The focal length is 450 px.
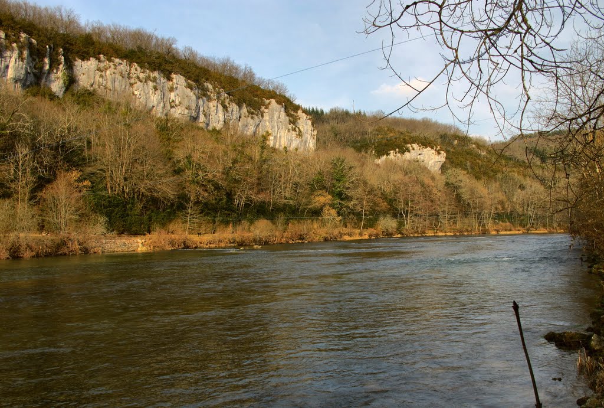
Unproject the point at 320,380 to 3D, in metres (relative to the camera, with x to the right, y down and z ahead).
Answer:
(0.33, 3.12, 7.91)

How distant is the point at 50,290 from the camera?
17438 mm

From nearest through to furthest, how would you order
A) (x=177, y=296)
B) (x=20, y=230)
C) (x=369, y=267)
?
(x=177, y=296), (x=369, y=267), (x=20, y=230)

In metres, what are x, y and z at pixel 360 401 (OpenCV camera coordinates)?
(0.91, 3.08, 7.00)

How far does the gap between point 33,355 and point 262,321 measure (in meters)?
5.36

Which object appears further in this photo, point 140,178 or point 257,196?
point 257,196

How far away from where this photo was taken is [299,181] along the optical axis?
62406 mm

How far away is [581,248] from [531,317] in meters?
24.4

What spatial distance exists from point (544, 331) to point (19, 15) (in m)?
87.4

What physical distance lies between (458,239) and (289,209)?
21.8 m

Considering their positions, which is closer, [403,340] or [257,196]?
[403,340]

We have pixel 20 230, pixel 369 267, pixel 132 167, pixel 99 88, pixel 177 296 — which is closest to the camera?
pixel 177 296

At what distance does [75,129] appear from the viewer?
45594mm

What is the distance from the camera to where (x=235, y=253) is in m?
34.8

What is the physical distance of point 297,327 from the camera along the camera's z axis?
11.6 metres

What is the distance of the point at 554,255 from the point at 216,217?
34555 mm

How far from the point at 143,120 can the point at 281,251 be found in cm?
2707

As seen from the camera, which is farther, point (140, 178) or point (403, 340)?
point (140, 178)

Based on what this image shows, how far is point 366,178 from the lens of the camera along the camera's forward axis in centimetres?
7256

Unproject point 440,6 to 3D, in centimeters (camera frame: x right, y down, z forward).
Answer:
(100, -142, 321)

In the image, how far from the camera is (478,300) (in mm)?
14750

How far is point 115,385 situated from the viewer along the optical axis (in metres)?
7.75

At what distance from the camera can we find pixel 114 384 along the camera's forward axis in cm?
781
